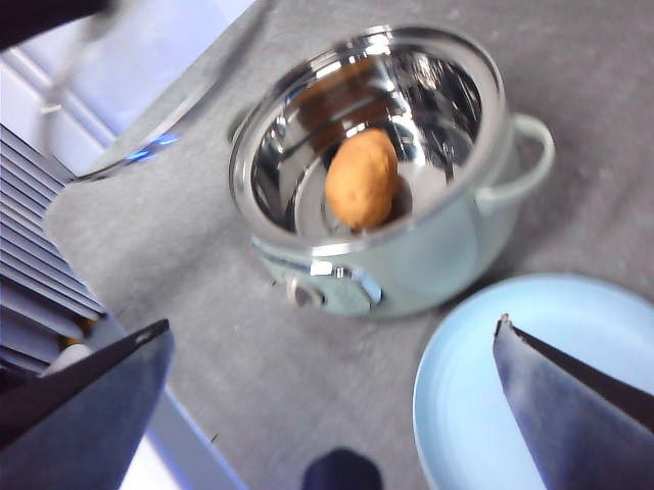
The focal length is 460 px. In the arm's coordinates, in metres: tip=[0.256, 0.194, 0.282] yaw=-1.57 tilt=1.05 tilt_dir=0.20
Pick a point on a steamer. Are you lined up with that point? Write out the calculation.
Steamer: pixel (409, 256)
Where the gripper would land, going straight down: below the picture
Error right in the picture ≈ 0.004 m
Error up in the picture ≈ 0.131 m
Picture right, in the arm's axes = (cos(yaw), sin(yaw)) = (cos(-1.57), sin(-1.57)) = (0.001, -1.000)
Picture up, in the arm's axes = (-sin(yaw), cos(yaw)) = (1.000, 0.001)
Move = error right × picture right + error up × picture up = 0.004 × (0.001, -1.000) + 0.131 × (1.000, 0.001) = (0.131, -0.004) m
New position = tip + move = (0.256, 0.194) + (0.131, -0.004) = (0.387, 0.190) m
Distance to move = √(0.131² + (-0.004)²) = 0.131 m
Lined up (within 0.02 m)? 0.131 ≥ 0.02, so no
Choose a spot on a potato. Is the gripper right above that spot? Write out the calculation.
Potato: pixel (360, 179)
Where the gripper would land, going straight down: below the picture
Error right in the picture ≈ -0.031 m
Error up in the picture ≈ 0.220 m
Picture right, in the arm's axes = (cos(yaw), sin(yaw)) = (cos(-1.57), sin(-1.57)) = (0.001, -1.000)
Picture up, in the arm's axes = (-sin(yaw), cos(yaw)) = (1.000, 0.001)
Move = error right × picture right + error up × picture up = -0.031 × (0.001, -1.000) + 0.220 × (1.000, 0.001) = (0.220, 0.031) m
New position = tip + move = (0.256, 0.194) + (0.220, 0.031) = (0.476, 0.225) m
Distance to move = √(0.220² + 0.031²) = 0.222 m
Lined up (within 0.02 m)? 0.222 ≥ 0.02, so no
